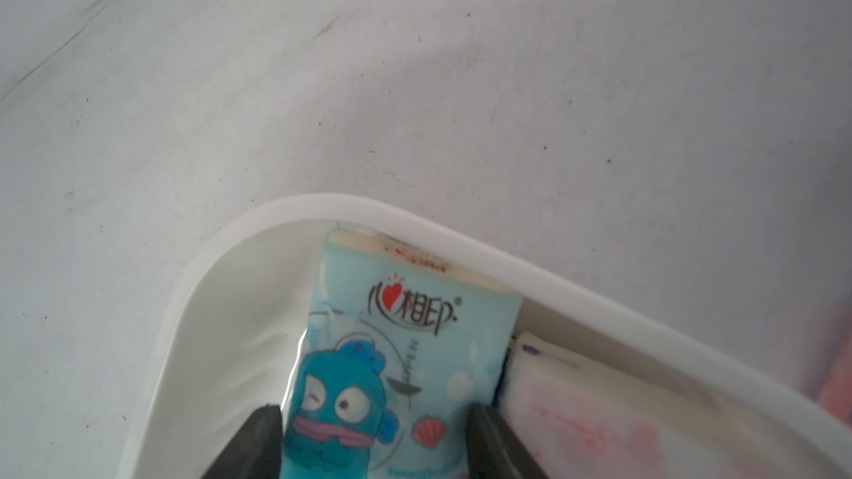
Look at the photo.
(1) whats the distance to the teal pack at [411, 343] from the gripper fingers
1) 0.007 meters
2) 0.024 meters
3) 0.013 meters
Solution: 2)
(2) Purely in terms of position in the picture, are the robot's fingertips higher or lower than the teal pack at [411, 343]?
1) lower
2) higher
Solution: 1)
